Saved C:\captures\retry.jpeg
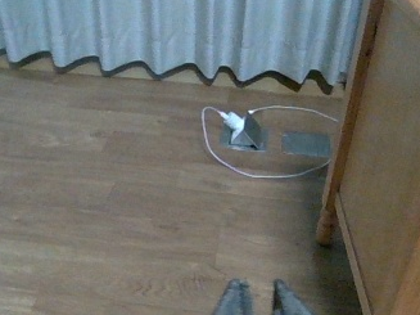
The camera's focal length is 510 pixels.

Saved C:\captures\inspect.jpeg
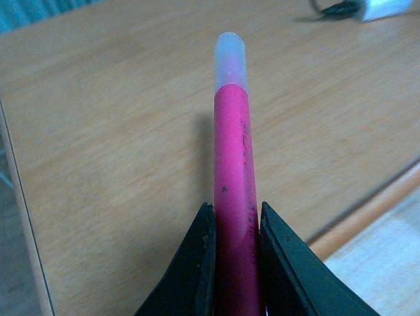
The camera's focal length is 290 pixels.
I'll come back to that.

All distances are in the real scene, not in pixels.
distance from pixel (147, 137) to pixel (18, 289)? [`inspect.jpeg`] 0.69 m.
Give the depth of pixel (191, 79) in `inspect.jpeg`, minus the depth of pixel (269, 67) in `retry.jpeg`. -1.37 m.
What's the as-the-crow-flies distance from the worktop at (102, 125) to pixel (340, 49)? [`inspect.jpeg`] 0.22 m.
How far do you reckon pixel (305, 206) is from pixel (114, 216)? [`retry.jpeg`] 0.41 m.
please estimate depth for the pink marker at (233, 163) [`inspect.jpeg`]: 0.10 m.
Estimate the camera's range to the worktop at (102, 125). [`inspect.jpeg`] 0.23 m.
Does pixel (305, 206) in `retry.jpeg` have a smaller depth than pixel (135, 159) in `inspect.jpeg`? No.
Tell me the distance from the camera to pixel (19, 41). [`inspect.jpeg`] 0.33 m.
